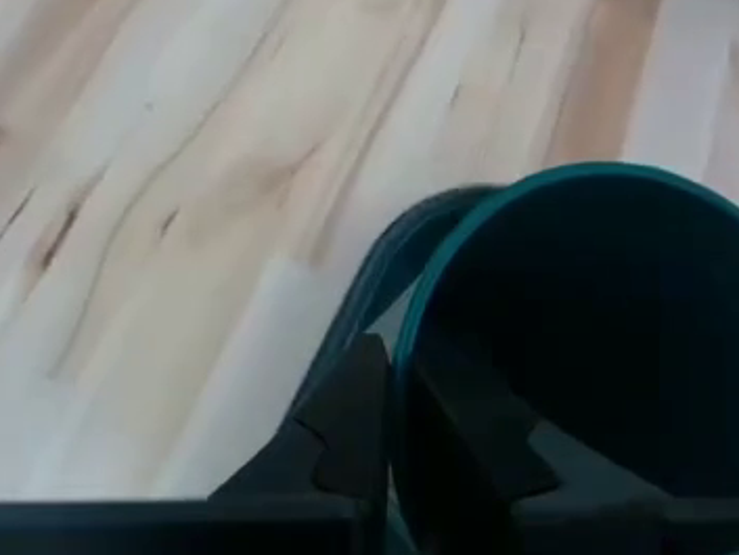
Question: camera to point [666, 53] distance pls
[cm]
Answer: 37.1

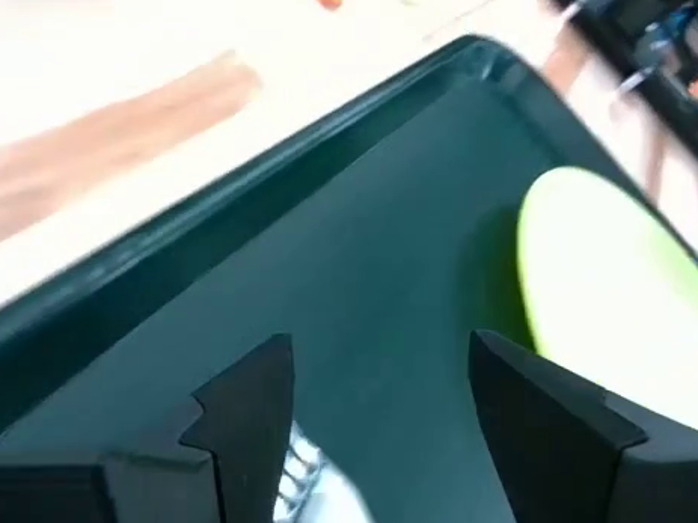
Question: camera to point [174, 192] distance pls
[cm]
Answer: 18.0

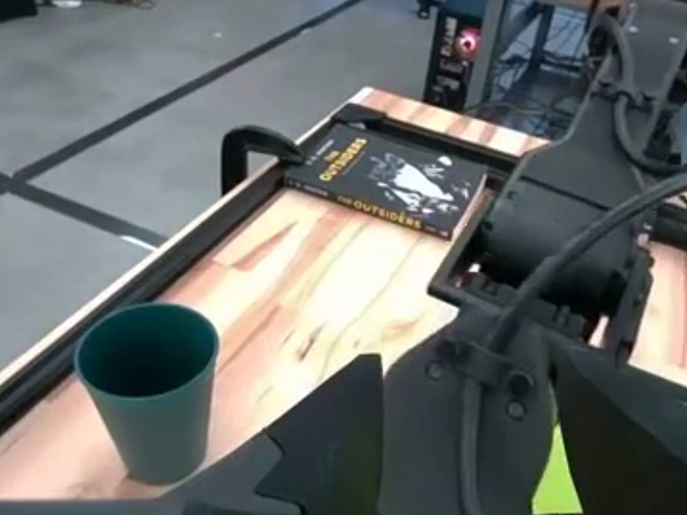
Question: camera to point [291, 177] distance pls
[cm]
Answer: 73.8

